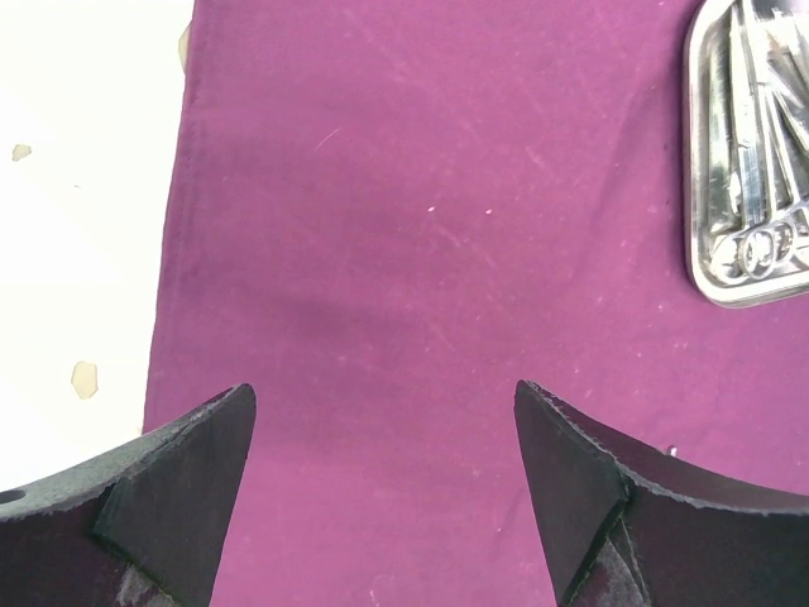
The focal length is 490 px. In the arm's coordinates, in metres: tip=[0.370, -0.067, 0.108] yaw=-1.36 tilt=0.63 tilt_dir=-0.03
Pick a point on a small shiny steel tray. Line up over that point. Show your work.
Small shiny steel tray: at (746, 129)
Where the gripper would land: (360, 315)
Gap right in the picture ≈ 0.197 m
Gap up in the picture ≈ 0.091 m
Picture right, in the arm's axes = (cos(yaw), sin(yaw)) = (cos(-1.36), sin(-1.36)) = (0.209, -0.978)
Picture up, in the arm's axes = (-sin(yaw), cos(yaw)) = (0.978, 0.209)
Move = gap right × picture right + gap up × picture up = 0.197 × (0.209, -0.978) + 0.091 × (0.978, 0.209) = (0.130, -0.174) m
Target = tip + move = (0.370, -0.067) + (0.130, -0.174) = (0.500, -0.241) m
Length of the move = √(0.130² + (-0.174)²) = 0.217 m
Lined up before moving (within 0.02 m)? 0.217 ≥ 0.02, so no
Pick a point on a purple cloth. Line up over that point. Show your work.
Purple cloth: at (425, 208)
Where the gripper would land: (360, 315)
Gap right in the picture ≈ 0.031 m
Gap up in the picture ≈ 0.051 m
Picture right, in the arm's axes = (cos(yaw), sin(yaw)) = (cos(-1.36), sin(-1.36)) = (0.209, -0.978)
Picture up, in the arm's axes = (-sin(yaw), cos(yaw)) = (0.978, 0.209)
Move = gap right × picture right + gap up × picture up = 0.031 × (0.209, -0.978) + 0.051 × (0.978, 0.209) = (0.056, -0.020) m
Target = tip + move = (0.370, -0.067) + (0.056, -0.020) = (0.426, -0.087) m
Length of the move = √(0.056² + (-0.020)²) = 0.059 m
Lined up before moving (within 0.02 m)? 0.059 ≥ 0.02, so no
